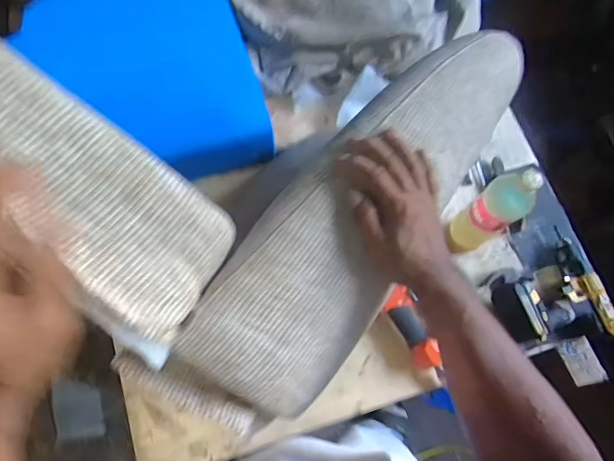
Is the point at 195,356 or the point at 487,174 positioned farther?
the point at 487,174

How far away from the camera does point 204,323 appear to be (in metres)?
0.401

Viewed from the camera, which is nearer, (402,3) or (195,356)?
(195,356)

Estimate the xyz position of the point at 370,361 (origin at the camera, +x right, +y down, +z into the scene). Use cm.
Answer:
(12.0, 25.1, 84.4)

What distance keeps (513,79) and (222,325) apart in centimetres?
46.0

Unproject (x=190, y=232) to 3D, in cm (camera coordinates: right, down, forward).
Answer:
(-10.4, 0.2, 39.4)

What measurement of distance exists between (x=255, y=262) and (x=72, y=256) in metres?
0.157

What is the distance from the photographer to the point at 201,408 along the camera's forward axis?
0.414 m

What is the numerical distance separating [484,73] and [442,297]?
0.281 meters

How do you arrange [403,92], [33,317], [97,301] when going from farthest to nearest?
1. [403,92]
2. [97,301]
3. [33,317]

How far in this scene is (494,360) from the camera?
40.5 centimetres

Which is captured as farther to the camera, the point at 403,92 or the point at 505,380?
the point at 403,92

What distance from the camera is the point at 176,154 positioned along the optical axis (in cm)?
90.0

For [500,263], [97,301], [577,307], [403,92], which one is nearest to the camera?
[97,301]

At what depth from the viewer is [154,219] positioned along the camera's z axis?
378mm

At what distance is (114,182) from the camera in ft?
1.205

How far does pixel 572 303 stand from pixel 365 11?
0.707m

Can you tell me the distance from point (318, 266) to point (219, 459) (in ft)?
1.711

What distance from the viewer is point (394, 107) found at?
49.3 centimetres

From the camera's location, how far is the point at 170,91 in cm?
87.8

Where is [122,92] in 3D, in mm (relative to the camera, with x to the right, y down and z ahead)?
(-361, -268, 871)

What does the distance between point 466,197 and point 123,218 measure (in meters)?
0.780

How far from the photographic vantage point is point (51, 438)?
116.6cm
